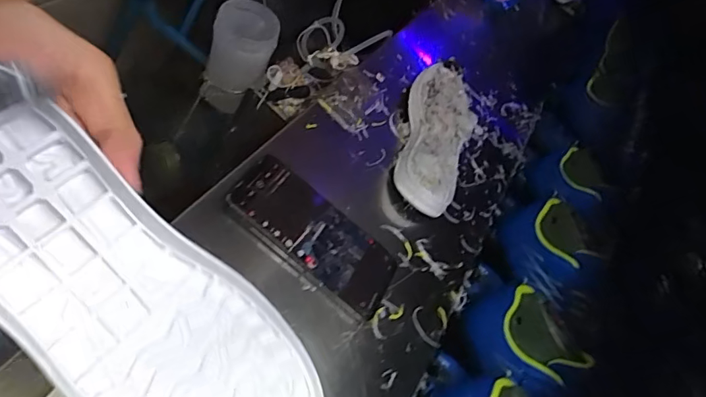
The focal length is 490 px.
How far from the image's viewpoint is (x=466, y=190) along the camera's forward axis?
581mm

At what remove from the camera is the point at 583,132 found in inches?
34.52

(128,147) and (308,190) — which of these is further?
(308,190)

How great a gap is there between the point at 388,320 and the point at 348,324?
1.68 inches

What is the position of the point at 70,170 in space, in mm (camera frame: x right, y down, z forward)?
(-123, -12, 208)

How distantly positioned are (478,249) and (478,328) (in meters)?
0.083

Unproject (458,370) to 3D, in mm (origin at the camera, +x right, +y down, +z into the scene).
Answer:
(104, 170, 490)

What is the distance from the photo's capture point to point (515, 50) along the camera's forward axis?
0.866 meters

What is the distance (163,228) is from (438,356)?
0.361m

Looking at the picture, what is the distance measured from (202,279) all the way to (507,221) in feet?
1.588

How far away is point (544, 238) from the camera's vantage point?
58.3 centimetres

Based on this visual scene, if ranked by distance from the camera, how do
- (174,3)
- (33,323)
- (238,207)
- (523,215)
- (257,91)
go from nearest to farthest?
1. (33,323)
2. (238,207)
3. (257,91)
4. (523,215)
5. (174,3)

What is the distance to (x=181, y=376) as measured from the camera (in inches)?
8.80

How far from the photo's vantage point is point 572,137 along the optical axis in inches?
32.44

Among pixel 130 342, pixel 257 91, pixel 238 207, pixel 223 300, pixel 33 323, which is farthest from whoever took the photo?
pixel 257 91

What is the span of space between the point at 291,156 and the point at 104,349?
272mm

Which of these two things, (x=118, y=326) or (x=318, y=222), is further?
(x=318, y=222)

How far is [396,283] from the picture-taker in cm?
45.8

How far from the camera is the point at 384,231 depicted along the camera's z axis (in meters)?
0.480

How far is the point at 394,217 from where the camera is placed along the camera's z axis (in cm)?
51.1

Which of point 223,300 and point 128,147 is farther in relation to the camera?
point 223,300

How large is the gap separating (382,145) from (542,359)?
26.5 cm

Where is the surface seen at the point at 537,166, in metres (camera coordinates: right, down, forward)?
(0.273, -0.047, 0.731)
